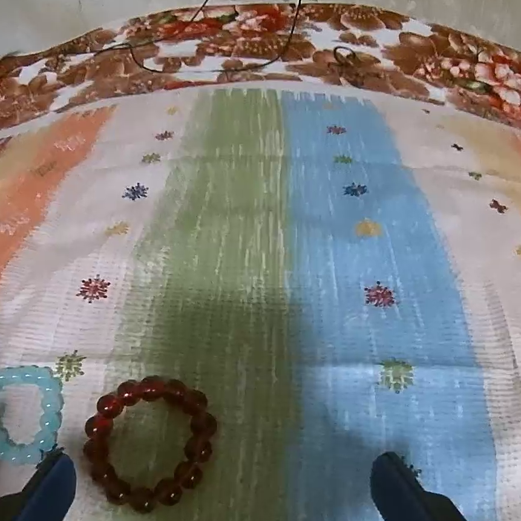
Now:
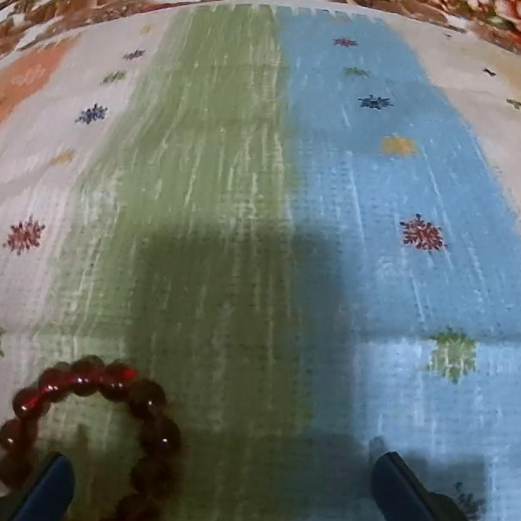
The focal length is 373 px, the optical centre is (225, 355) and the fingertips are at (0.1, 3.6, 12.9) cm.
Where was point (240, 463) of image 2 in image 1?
[255, 441]
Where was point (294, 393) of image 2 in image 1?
[289, 397]
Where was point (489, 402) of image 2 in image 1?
[423, 405]
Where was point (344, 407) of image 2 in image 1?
[321, 406]
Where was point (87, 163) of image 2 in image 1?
[139, 237]
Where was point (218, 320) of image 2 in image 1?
[240, 354]
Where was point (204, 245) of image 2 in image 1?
[229, 306]
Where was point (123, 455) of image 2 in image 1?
[178, 437]
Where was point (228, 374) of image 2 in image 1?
[247, 386]
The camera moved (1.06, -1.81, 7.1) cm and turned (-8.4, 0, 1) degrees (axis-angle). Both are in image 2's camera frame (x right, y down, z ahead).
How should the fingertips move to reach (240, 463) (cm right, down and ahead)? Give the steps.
In image 1: (255, 441)
Lens distortion: small
Without the rotation = (255, 441) rotated by (8.4, 0, -1) degrees = (255, 384)
Shift in y = 384 - 463 = -79 px
Pixels from centre = 384 - 355 = 29 px
Depth = (focal length * move down - pixels from centre * move ahead) / shift = (373 * (-1.81) - 29 * 7.1) / (-79) = (-675.13 - 205.9) / (-79) = -881.03 / (-79) = 11.2 cm
Right of the camera = (x - centre x) * depth / focal length = (240 - 225) * 11.2 / 373 = 0.5 cm
Down from the camera = (y - centre y) * depth / focal length = (463 - 355) * 11.2 / 373 = 3.2 cm
Offset = (right, down, depth) - fingertips = (0.5, 3.2, 11.2) - (0.1, 3.6, 12.9) = (0.4, -0.4, -1.7) cm
Is that point where the fingertips would close? yes
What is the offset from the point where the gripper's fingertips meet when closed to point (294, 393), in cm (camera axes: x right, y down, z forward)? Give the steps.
In image 1: (289, 397)
Lens distortion: small
Without the rotation = (289, 397) rotated by (8.4, 0, -1) degrees = (289, 341)
Shift in y = 341 - 393 = -52 px
Pixels from centre = 341 - 355 = -14 px
Depth = (focal length * move down - pixels from centre * move ahead) / shift = (373 * (-1.81) - (-14) * 7.1) / (-52) = (-675.13 - (-99.4)) / (-52) = -575.73 / (-52) = 11.1 cm
Right of the camera = (x - centre x) * depth / focal length = (294 - 225) * 11.1 / 373 = 2.1 cm
Down from the camera = (y - centre y) * depth / focal length = (393 - 355) * 11.1 / 373 = 1.1 cm
Offset = (right, down, depth) - fingertips = (2.1, 1.1, 11.1) - (0.1, 3.6, 12.9) = (2.0, -2.5, -1.8) cm
Is that point where the fingertips would close? no
